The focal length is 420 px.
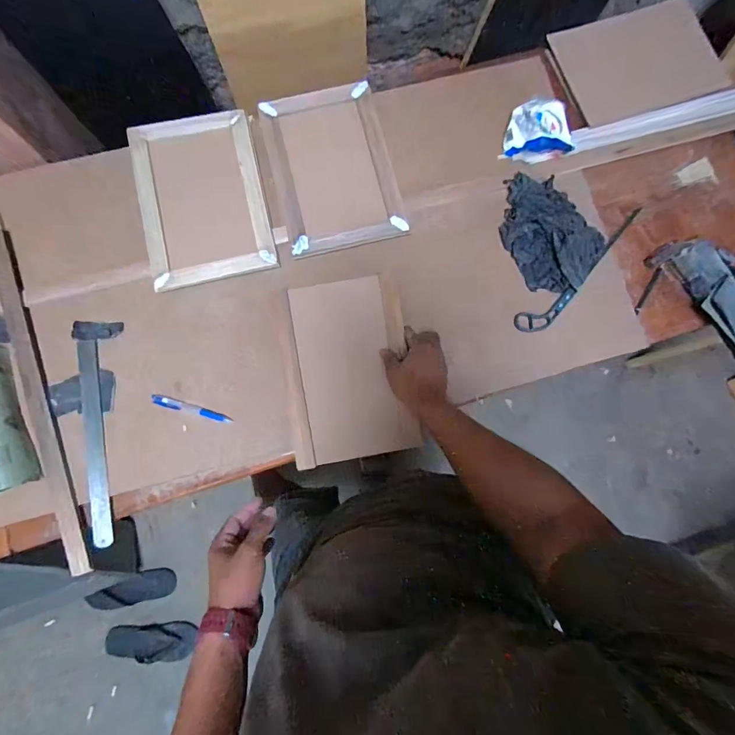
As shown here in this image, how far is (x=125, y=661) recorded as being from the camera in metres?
1.331

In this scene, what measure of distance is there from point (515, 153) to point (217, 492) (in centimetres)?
133.1

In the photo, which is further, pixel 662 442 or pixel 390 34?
pixel 662 442

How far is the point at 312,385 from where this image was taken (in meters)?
0.694

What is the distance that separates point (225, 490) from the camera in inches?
57.36

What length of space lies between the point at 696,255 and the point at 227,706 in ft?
3.140

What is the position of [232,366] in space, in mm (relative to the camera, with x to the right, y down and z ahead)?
(-223, -3, 690)

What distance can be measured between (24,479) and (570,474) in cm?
163.6

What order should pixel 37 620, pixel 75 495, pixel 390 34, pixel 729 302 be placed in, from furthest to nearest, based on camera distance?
pixel 37 620 > pixel 390 34 > pixel 729 302 > pixel 75 495

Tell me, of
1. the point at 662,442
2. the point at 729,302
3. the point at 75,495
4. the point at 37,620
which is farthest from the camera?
the point at 662,442

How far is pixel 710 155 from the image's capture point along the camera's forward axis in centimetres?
78.6

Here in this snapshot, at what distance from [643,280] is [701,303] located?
9.8cm

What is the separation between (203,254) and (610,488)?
1.576 metres

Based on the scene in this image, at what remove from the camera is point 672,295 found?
28.84 inches

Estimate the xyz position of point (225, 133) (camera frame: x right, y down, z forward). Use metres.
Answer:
(-0.249, -0.411, 0.733)

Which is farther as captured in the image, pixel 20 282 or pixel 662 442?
pixel 662 442

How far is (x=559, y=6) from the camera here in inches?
42.32

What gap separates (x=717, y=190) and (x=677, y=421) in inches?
38.02

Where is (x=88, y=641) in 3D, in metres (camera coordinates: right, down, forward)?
(-0.877, 0.862, 1.307)

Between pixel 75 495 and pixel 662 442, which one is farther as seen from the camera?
pixel 662 442

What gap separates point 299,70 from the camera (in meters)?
0.955

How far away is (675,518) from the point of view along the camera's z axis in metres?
1.506

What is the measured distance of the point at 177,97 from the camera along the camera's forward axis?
3.132 ft
